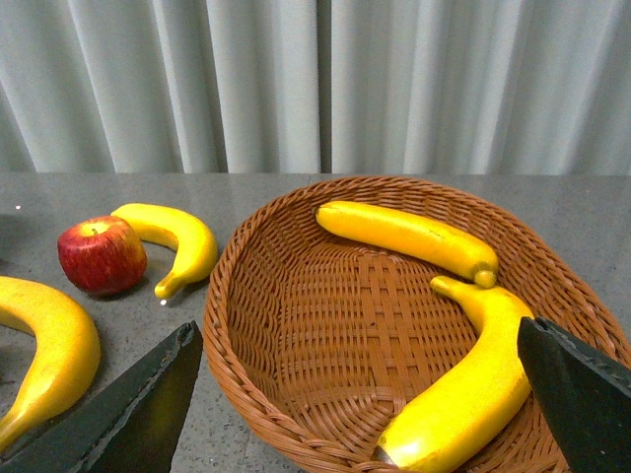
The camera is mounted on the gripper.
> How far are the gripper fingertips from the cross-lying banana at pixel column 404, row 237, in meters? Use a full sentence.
The Euclidean distance from the gripper fingertips to the cross-lying banana at pixel column 404, row 237 is 0.30 m.
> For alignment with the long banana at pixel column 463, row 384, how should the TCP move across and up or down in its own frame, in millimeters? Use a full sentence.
To line the gripper up with the long banana at pixel column 463, row 384 in its own frame, it should move 77 mm right and 114 mm down.
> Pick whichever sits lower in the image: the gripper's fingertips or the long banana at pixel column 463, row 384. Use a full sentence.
In the image, the long banana at pixel column 463, row 384 appears lower than the gripper's fingertips.
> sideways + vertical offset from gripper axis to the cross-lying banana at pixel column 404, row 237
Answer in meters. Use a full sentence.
To line the gripper up with the cross-lying banana at pixel column 404, row 237 in its own frame, it should move 0.08 m right and 0.12 m down.
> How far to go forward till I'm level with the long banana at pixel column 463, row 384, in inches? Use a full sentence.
Ignoring sideways offset, the long banana at pixel column 463, row 384 is ahead of the fingertips along the tool axis by 3 in.
